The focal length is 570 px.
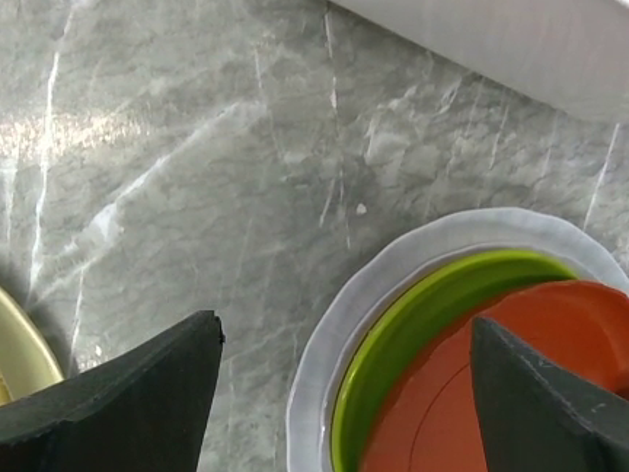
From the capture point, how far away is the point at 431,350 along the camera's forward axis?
226mm

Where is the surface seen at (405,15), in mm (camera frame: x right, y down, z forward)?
(37, -90, 233)

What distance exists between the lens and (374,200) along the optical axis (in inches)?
11.65

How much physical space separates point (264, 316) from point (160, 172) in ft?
0.28

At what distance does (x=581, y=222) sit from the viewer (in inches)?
12.86

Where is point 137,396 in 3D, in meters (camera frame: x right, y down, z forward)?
(-0.030, 0.028, 0.099)

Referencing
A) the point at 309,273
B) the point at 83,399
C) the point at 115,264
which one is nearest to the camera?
the point at 83,399

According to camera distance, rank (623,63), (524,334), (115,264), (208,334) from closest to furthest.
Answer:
(208,334), (623,63), (524,334), (115,264)

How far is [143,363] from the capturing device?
10.7 centimetres

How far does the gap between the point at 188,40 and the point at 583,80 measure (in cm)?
17.3

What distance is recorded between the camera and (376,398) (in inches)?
9.03

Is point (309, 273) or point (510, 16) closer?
point (510, 16)

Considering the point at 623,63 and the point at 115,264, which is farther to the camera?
the point at 115,264

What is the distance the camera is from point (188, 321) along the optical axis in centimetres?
13.9

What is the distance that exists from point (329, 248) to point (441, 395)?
9.3cm

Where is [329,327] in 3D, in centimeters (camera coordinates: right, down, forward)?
(0.7, 4.1, 25.4)

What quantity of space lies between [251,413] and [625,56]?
230 millimetres

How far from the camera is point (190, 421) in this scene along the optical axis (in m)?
0.13

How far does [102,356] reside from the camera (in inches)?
10.75

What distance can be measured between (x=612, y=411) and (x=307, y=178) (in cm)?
21.9

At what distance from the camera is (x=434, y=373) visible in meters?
0.24

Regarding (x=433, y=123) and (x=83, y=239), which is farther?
(x=433, y=123)

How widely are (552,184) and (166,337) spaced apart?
26.3cm
